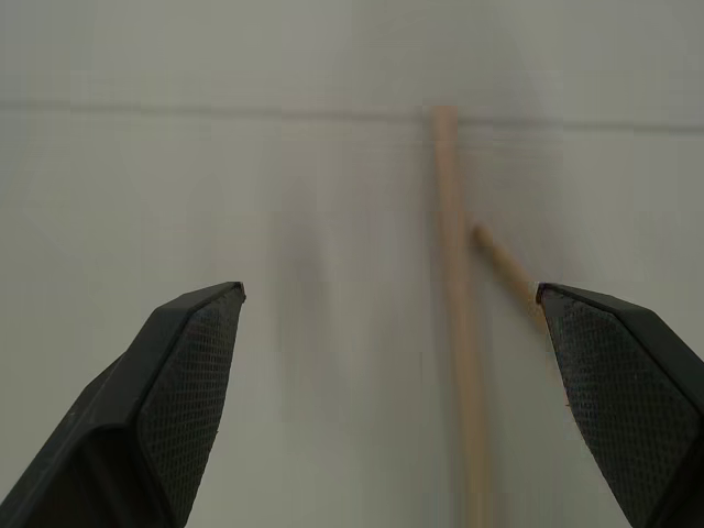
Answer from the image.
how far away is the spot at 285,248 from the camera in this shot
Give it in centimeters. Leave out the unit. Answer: 17.0
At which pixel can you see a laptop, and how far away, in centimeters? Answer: Can't see any laptop
